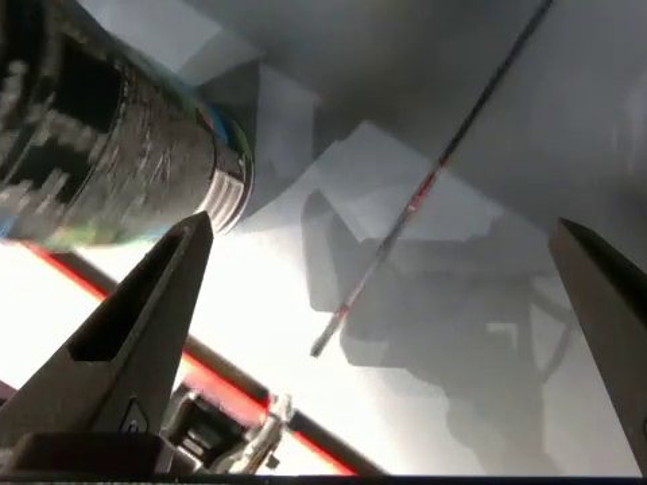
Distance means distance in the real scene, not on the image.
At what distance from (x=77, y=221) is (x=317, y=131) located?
0.398 ft

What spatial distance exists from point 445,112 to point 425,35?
38 millimetres

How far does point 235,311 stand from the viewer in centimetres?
20.3

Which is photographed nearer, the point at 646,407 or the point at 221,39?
the point at 646,407

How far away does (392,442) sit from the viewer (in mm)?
189

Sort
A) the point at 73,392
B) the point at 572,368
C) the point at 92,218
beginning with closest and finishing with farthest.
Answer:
1. the point at 73,392
2. the point at 92,218
3. the point at 572,368

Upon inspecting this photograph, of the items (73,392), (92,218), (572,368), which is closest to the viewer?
(73,392)

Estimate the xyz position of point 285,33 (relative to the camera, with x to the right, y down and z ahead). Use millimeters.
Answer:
(-18, -99, 211)

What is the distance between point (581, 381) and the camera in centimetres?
18.1

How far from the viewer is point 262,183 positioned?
0.206 m

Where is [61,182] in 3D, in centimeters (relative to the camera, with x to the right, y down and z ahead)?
(-5.4, -1.2, 9.5)

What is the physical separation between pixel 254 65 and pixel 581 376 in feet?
0.662

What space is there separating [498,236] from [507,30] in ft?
0.311

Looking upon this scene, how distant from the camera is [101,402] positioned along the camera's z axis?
0.071 metres

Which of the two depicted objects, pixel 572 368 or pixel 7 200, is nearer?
pixel 7 200

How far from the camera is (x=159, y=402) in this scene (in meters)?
0.093

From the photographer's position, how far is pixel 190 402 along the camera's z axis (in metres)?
0.203

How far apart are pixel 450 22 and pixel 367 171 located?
0.080m

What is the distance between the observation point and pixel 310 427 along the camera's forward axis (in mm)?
195

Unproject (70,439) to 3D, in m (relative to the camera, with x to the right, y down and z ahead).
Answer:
(-0.035, 0.028, 0.064)

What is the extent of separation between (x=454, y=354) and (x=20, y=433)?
0.159 meters

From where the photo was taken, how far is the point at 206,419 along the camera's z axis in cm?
20.0

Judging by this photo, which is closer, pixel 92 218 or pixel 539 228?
pixel 92 218
